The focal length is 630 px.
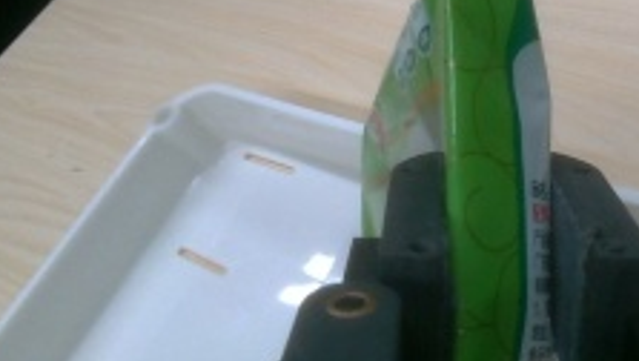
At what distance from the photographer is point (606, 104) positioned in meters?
0.240

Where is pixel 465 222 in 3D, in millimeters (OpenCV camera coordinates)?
(20, 6, 82)

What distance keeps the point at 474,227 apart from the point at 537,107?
0.062 feet

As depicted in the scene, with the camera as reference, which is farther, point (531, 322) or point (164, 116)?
point (164, 116)

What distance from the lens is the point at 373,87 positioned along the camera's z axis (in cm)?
30.9

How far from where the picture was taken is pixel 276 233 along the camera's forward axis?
0.285m

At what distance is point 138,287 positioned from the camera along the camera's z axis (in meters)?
0.307

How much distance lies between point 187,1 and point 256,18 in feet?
0.234

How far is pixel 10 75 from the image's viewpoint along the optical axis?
0.492 m

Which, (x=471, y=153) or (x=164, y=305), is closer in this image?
(x=471, y=153)

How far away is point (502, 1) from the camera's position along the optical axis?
0.266 ft

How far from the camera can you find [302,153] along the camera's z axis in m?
0.292

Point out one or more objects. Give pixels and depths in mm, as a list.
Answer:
- green snack packet (488, 118): 81 mm
- white tray (113, 290): 307 mm

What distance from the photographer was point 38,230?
376 millimetres

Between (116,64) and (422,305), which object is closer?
(422,305)

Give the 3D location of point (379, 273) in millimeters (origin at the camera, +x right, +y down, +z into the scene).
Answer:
(8, 12, 78)

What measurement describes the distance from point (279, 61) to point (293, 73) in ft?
0.053

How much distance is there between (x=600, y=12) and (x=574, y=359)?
23.5 centimetres
